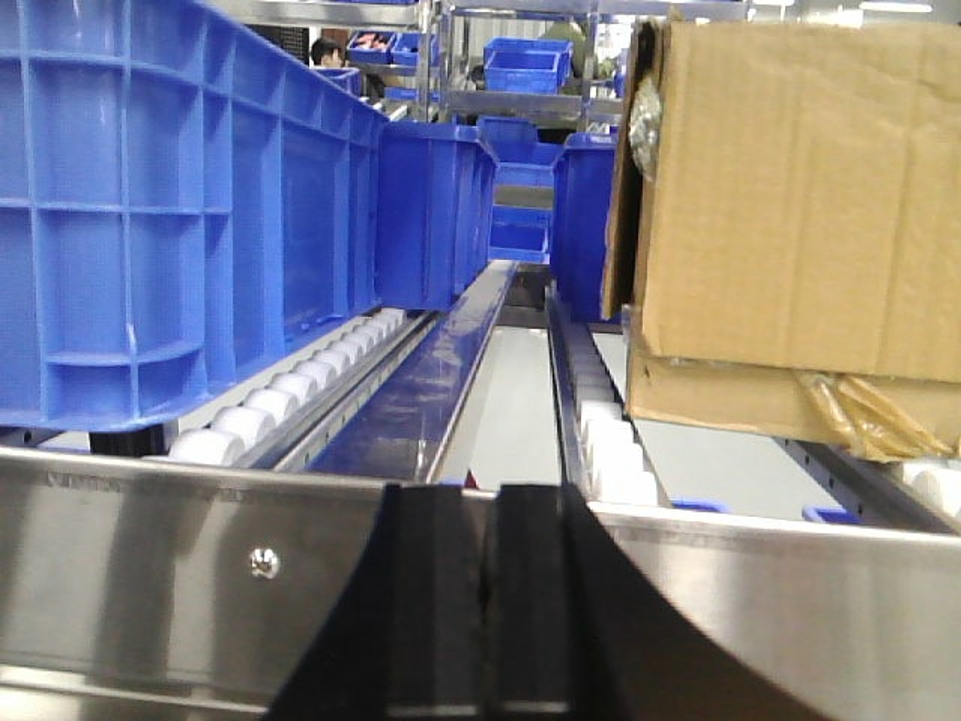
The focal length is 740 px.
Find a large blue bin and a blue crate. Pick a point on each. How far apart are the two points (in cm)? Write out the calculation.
Large blue bin: pixel (586, 165), depth ≈ 69.3 cm
Blue crate: pixel (185, 224), depth ≈ 31.7 cm
Offset in the image plane ≈ 25.1 cm
Depth offset = 69.3 - 31.7 = 37.6 cm
Distance = sqrt(offset in the image plane^2 + depth offset^2) = sqrt(25.1^2 + 37.6^2) = 45.2 cm
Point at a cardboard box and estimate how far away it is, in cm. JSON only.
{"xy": [789, 244], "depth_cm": 34.4}
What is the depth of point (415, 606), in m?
0.082
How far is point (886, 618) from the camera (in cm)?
22.1
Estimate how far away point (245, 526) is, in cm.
22.8
